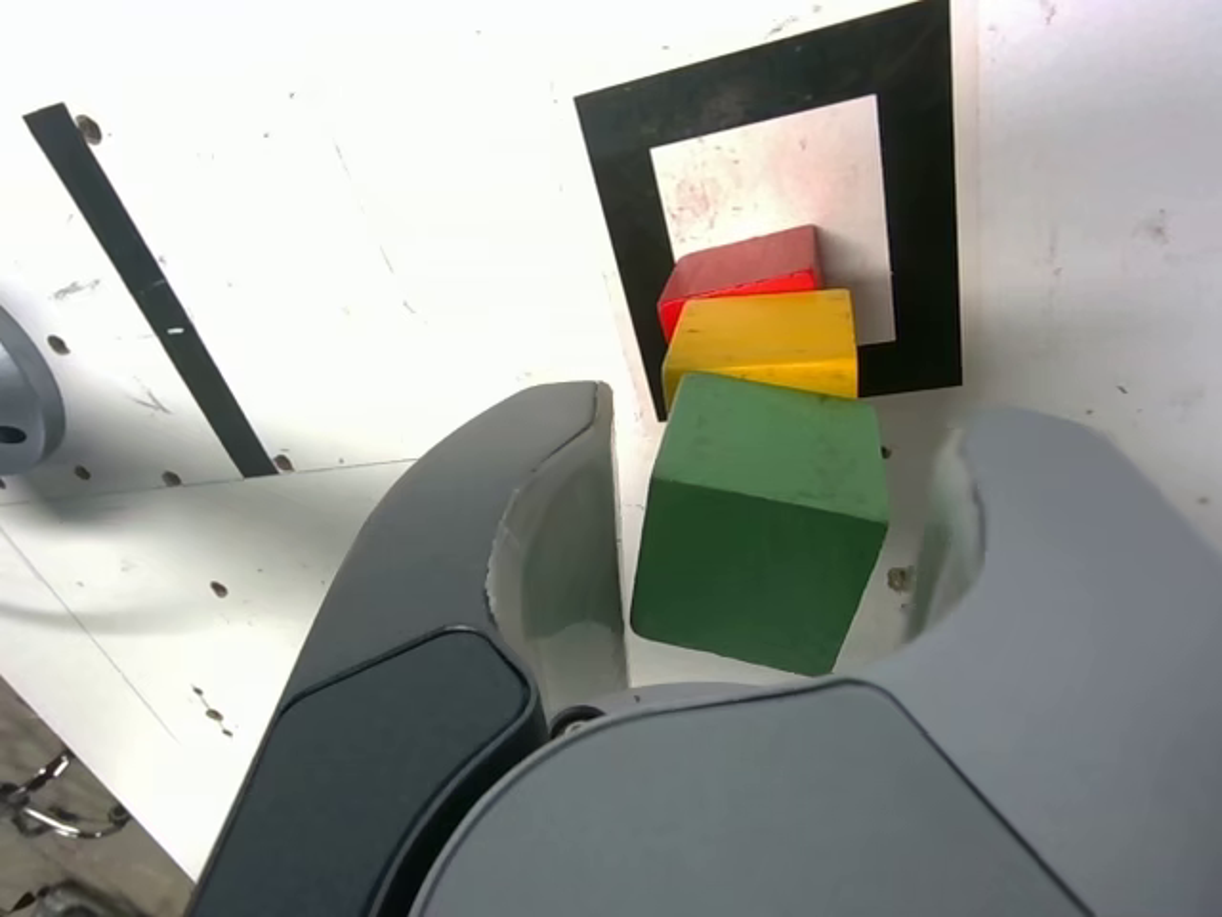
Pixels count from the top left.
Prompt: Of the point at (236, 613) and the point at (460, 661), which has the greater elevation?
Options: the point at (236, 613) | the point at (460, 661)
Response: the point at (460, 661)

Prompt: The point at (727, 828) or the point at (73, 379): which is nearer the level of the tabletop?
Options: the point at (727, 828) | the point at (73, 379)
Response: the point at (73, 379)

